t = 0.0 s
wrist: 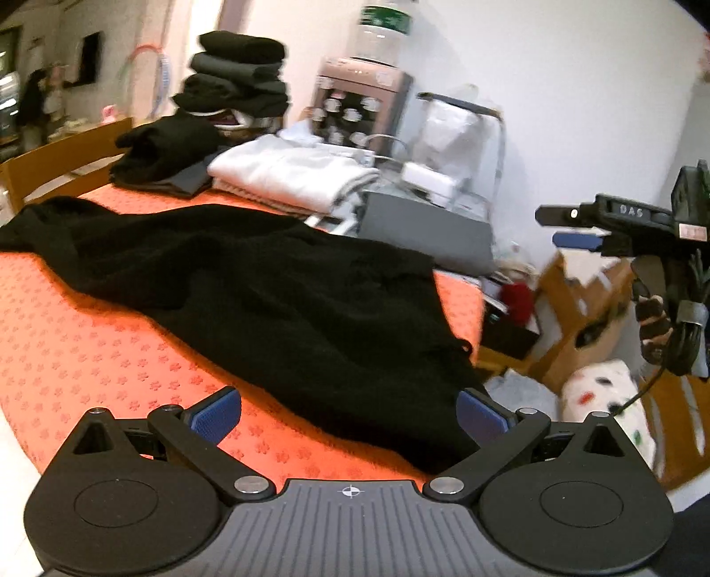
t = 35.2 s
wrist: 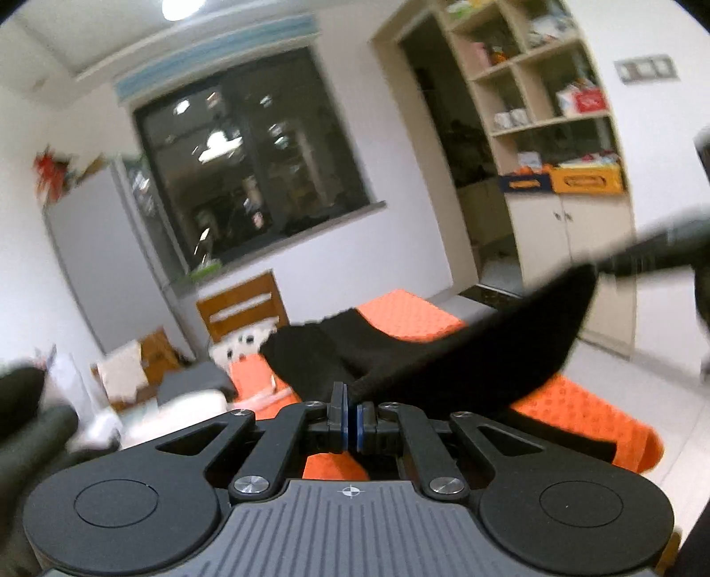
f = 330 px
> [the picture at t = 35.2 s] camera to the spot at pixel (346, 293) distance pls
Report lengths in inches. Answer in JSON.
{"estimate_in": 93.5}
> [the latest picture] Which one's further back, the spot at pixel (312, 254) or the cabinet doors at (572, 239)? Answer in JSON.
{"estimate": "spot at pixel (312, 254)"}
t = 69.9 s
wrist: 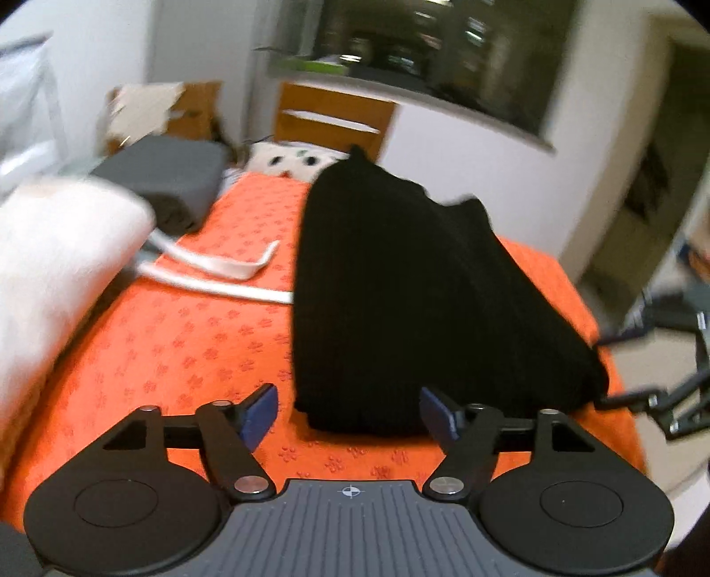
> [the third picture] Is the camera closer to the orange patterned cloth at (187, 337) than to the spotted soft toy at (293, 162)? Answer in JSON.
{"estimate": true}
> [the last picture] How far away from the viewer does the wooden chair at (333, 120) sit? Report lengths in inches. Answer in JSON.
{"estimate_in": 39.2}
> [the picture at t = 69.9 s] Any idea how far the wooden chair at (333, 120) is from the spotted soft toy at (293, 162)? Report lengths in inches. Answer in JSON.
{"estimate_in": 10.7}
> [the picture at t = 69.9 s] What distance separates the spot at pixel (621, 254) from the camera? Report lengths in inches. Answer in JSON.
{"estimate_in": 84.7}
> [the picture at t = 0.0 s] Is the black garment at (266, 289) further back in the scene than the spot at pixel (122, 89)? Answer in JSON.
{"estimate": false}
